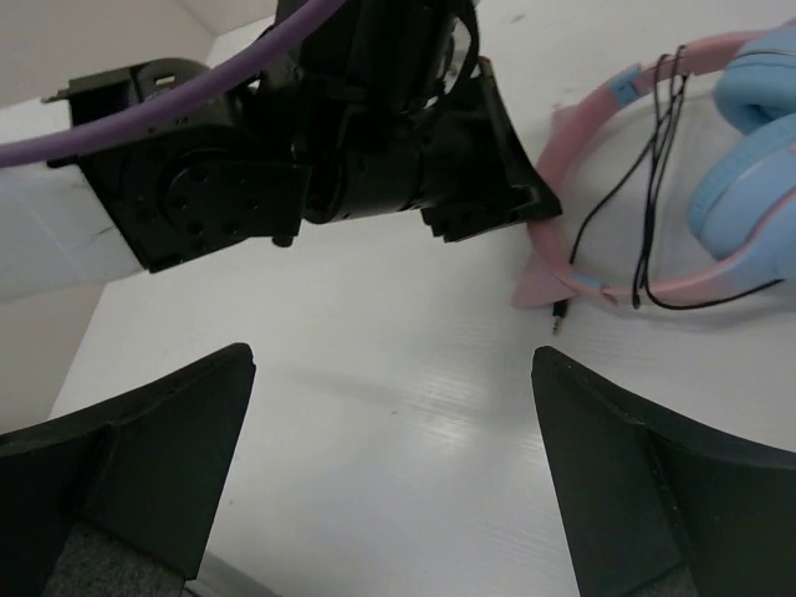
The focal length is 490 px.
The side-to-side move that centers the gripper on the headphones at 741,208 is 16.6 cm to the right.
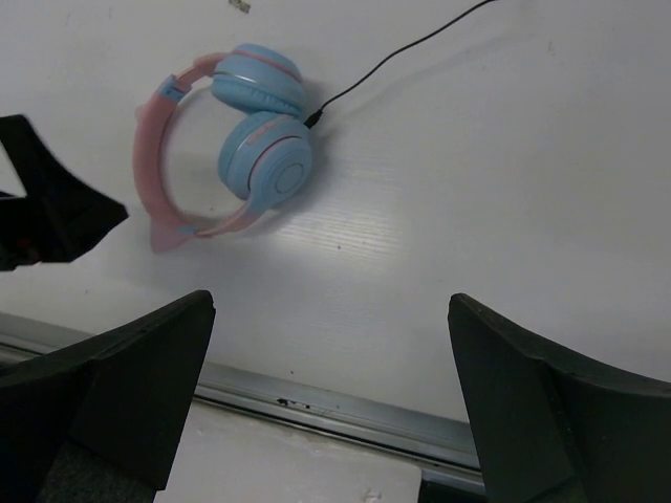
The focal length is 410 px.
The side-to-side move that centers the gripper on the light-blue ear cup at 255,79 is 7.2 cm to the left.
